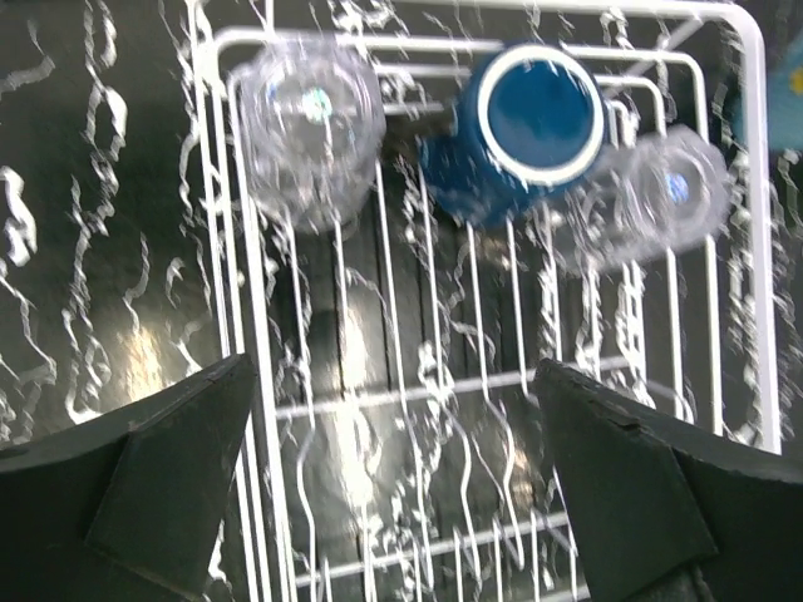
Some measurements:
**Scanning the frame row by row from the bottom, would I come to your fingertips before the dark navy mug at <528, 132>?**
yes

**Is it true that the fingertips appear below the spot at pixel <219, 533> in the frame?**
no

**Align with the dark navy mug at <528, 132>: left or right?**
right

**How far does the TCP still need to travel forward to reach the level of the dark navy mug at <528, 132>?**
about 5.9 inches

